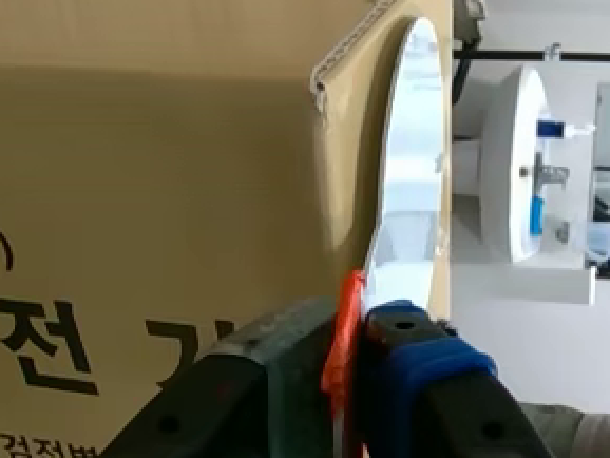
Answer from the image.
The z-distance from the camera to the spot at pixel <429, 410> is 8.0 cm.
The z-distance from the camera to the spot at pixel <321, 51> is 11.8 cm.
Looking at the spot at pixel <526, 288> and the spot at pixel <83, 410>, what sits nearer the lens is the spot at pixel <83, 410>.
